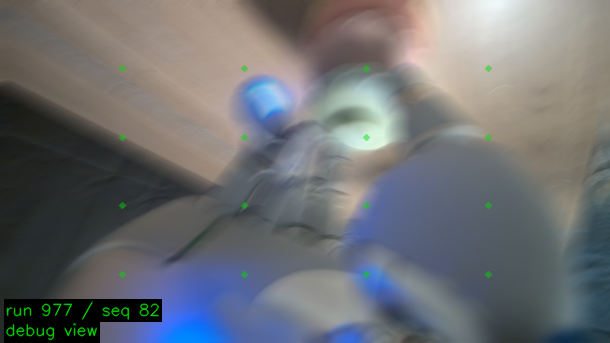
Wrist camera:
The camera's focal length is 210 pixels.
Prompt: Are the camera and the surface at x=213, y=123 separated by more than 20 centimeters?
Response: yes

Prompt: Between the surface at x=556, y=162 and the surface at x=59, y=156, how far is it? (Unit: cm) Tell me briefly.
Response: 83.4 centimeters

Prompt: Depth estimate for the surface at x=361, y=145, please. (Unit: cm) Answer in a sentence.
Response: Its depth is about 13.0 centimeters.

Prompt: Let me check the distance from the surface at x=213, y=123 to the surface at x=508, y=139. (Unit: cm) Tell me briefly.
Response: Roughly 38.6 centimeters.

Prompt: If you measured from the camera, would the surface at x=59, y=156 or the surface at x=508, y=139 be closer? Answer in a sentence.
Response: The surface at x=508, y=139 is nearer the lens.

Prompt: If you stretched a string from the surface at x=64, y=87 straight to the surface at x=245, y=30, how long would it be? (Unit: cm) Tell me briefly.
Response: Straight line: 38.0 centimeters.

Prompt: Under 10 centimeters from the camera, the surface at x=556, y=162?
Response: no

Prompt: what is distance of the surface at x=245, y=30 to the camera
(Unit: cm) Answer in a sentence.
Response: It's about 19.5 centimeters away.

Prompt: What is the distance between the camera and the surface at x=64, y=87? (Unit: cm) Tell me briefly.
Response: Estimated at 35.0 centimeters.

